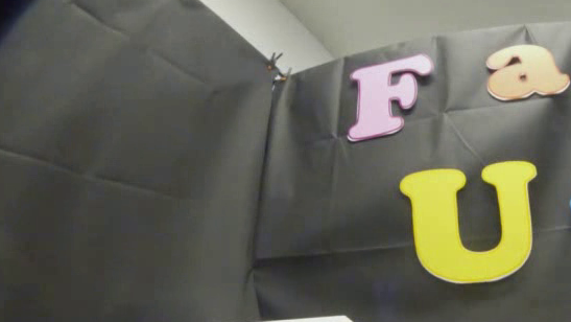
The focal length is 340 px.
Between point (334, 19) and point (229, 279), the one closer to the camera is point (229, 279).
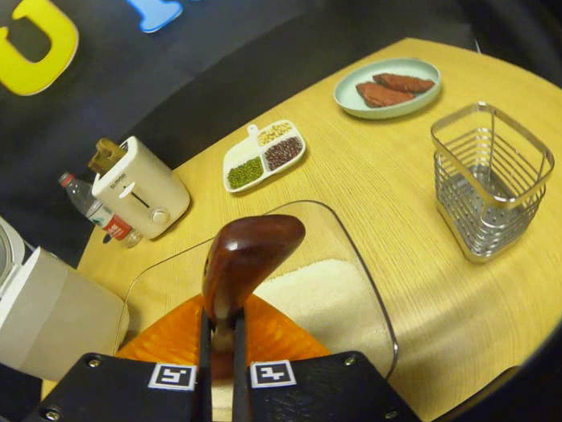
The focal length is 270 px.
Between the cooker at (48, 317) and the small bottle at (94, 208), the one closer to the camera is the cooker.
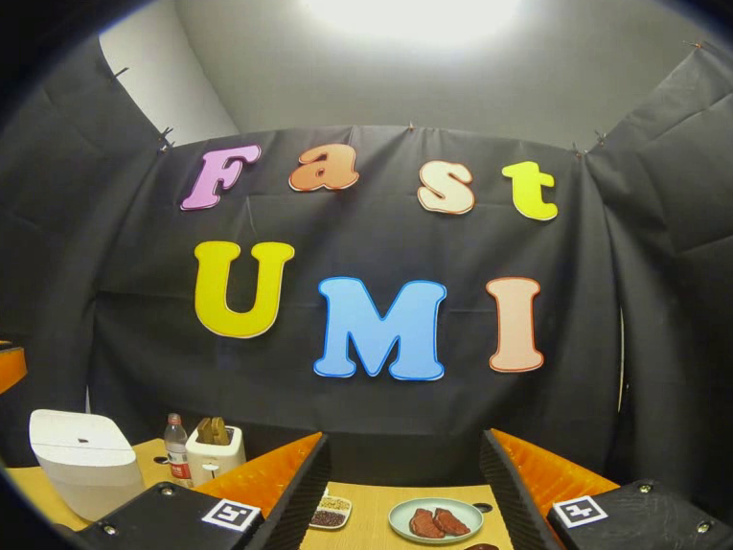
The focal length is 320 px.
Between point (583, 506) and the toaster at (216, 449), the one closer to the camera is point (583, 506).
